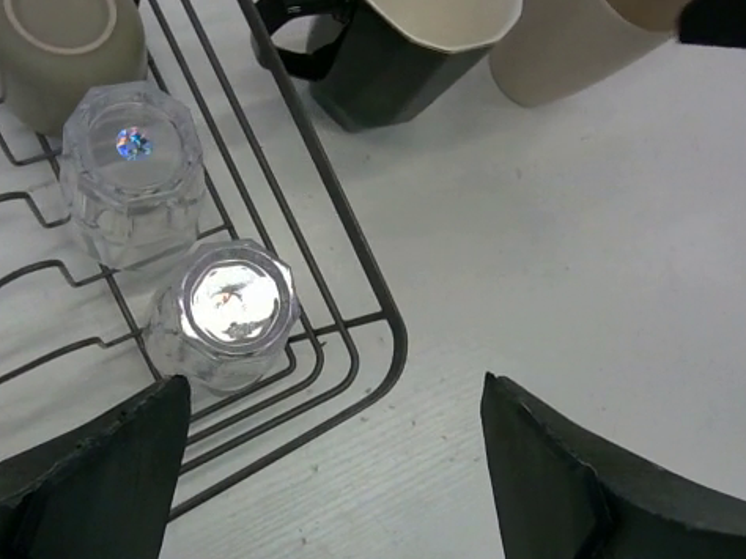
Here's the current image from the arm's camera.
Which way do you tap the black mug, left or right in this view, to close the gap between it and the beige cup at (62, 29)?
left

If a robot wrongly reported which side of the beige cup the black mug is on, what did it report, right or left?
left

